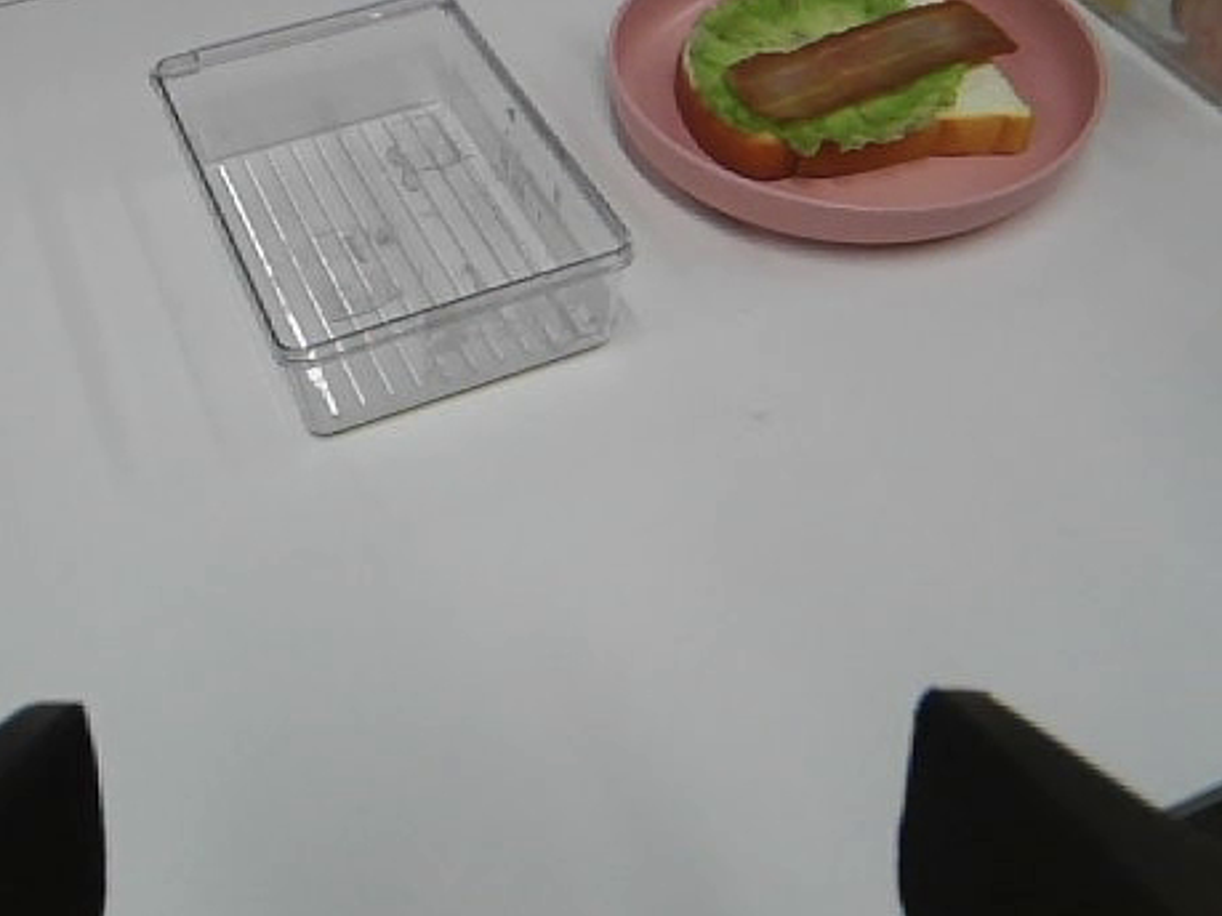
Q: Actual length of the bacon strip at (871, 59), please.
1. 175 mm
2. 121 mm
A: 2
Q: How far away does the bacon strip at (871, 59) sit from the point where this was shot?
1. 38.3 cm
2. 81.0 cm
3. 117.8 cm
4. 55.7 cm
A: 4
